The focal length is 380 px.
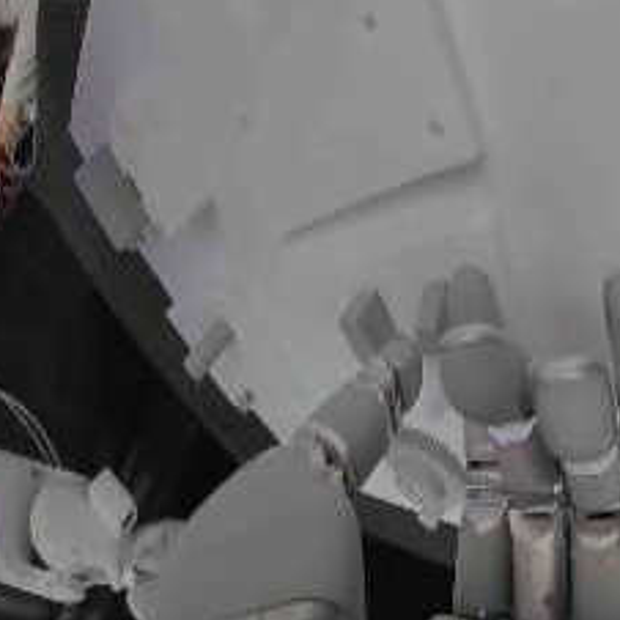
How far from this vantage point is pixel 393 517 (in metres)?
0.36

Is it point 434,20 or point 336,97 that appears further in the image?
point 336,97

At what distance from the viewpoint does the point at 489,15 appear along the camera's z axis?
0.08 metres

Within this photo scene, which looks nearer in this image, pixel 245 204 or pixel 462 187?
pixel 462 187

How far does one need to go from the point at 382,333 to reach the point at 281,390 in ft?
0.50

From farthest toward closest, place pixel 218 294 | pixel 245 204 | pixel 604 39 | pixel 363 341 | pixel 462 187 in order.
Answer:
pixel 218 294 > pixel 245 204 > pixel 363 341 > pixel 462 187 > pixel 604 39

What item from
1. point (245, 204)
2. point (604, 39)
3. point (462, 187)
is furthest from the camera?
point (245, 204)

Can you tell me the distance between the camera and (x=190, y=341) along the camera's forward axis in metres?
0.36

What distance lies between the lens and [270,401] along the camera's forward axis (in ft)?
1.03

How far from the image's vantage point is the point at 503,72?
8.4 centimetres

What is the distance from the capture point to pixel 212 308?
0.28m

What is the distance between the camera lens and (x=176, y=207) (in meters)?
0.21

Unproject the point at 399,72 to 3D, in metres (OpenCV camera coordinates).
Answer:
(0.021, -0.054, 0.098)

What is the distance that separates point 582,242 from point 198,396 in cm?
56.2

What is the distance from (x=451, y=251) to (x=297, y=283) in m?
0.09

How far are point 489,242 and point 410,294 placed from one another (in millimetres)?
41

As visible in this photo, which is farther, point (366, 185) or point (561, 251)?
point (366, 185)

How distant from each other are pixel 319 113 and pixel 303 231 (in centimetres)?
5.8

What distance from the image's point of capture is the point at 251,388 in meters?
0.32

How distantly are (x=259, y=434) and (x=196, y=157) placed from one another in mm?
339

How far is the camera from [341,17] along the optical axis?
0.331ft

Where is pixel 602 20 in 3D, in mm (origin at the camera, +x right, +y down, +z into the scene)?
(60, -60, 61)

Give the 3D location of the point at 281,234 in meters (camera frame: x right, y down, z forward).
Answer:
(-0.014, -0.028, 0.177)
